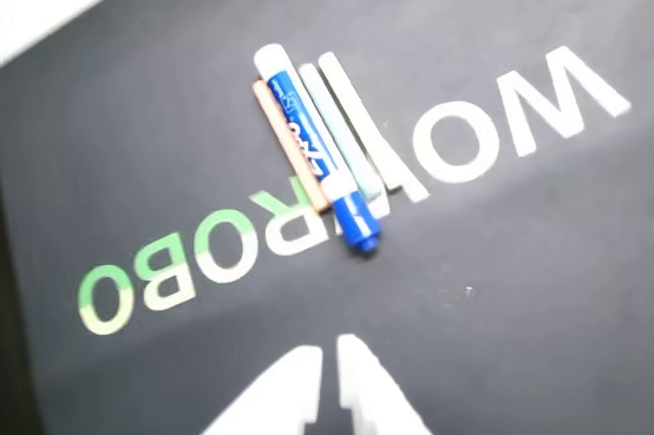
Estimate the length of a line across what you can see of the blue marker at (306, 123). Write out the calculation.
Real size ~ 12.1 cm
Endpoints: (266, 46), (371, 250)
Size in pixels = sqrt((371 - 266)**2 + (250 - 46)**2) = 229 px
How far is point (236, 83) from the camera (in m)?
0.244
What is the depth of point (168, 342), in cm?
23.0
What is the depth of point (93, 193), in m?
0.260
